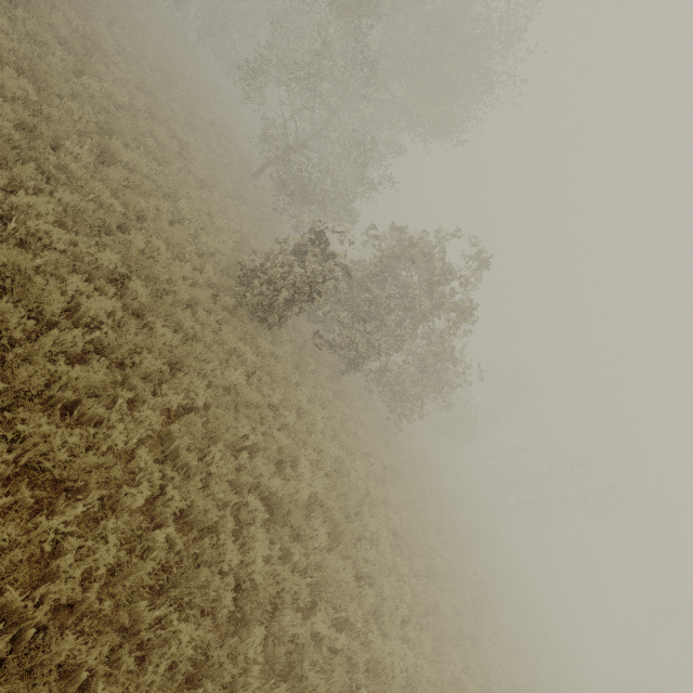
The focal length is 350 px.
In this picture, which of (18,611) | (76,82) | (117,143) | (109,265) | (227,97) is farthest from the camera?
(227,97)

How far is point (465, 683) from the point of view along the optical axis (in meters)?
9.48

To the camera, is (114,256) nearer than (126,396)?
No

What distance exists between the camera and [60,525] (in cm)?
372

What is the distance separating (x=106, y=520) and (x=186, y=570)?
4.02 feet

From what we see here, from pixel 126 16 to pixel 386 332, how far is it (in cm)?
2035

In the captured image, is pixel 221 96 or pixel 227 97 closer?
pixel 221 96

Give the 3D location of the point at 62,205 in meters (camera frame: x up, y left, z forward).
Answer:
(2.65, 5.34, 6.50)

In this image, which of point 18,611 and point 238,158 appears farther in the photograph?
point 238,158

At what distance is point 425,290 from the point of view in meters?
14.0

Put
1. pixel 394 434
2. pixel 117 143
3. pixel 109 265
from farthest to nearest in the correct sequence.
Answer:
pixel 394 434
pixel 117 143
pixel 109 265

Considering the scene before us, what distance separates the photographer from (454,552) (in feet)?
49.7

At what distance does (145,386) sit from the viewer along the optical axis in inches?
241

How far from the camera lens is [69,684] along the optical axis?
3.35 meters

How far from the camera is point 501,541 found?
29.0m

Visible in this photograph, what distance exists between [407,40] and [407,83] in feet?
7.59

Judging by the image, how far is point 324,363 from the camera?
15250mm

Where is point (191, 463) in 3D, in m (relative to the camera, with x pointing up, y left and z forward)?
(-1.97, 2.61, 5.82)

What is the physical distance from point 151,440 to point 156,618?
2.48 m

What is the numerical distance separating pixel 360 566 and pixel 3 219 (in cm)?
997

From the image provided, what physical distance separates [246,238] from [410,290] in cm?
720

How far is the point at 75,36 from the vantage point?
34.8 ft

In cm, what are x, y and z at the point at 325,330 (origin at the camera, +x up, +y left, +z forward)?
(81, 109, 1788)
